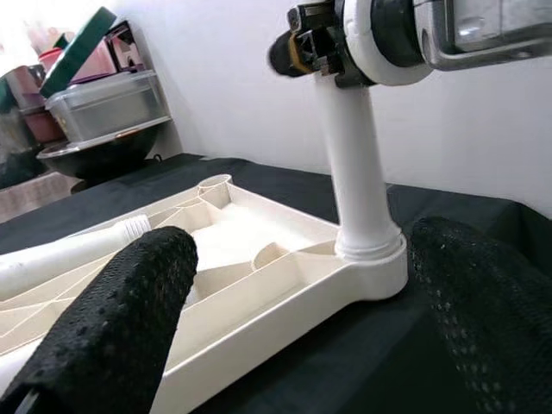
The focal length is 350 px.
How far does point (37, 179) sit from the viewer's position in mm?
1096

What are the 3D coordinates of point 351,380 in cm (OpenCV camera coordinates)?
(4.6, 10.8, 21.4)

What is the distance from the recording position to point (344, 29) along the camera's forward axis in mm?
190

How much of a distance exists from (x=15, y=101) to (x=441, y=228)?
1.304 m

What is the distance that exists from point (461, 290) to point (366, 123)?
0.185 m

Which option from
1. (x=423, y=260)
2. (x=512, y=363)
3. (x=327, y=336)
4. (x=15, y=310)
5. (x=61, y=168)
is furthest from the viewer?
(x=61, y=168)

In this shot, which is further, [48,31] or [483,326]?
[48,31]

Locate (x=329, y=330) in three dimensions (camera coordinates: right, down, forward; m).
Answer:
(0.038, 0.091, 0.252)

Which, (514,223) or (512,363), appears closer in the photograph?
(512,363)

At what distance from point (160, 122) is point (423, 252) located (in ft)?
3.240

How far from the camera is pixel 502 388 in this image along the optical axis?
2.48 inches

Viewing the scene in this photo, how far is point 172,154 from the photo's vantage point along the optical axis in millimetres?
1022

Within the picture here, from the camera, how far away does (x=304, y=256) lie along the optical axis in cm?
30.4

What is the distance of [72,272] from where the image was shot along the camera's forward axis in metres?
0.363

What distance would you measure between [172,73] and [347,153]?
31.53 inches

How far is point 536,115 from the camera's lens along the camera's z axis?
12.18 inches

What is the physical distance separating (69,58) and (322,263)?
87.7 cm

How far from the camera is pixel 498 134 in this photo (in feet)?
1.121

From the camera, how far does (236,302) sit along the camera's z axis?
27.7 cm

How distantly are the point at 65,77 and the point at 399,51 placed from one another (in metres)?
0.932

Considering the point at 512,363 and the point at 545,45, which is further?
the point at 545,45

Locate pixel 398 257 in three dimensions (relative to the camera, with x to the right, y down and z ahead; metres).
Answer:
(0.090, 0.038, 0.259)

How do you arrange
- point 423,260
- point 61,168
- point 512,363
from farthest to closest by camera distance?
point 61,168 → point 423,260 → point 512,363
